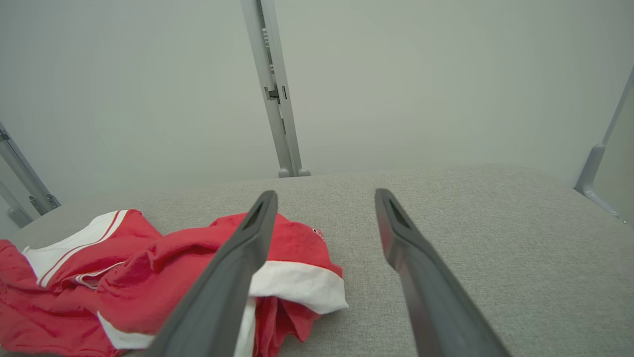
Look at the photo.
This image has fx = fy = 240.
Can you tell me which is farther away, the spot at [414, 293] or the spot at [281, 27]?
Answer: the spot at [281, 27]
How far apart, point to point, are the spot at [527, 196] and the spot at [223, 179]? [inches] Round it.
Answer: 32 inches
In three-dimensional space, how far apart are the spot at [232, 90] and the spot at [111, 304]? [inches] Round it.
Answer: 25 inches
What's the z-distance of the spot at [493, 176] from the camera? [inches] Round it.
Answer: 16 inches
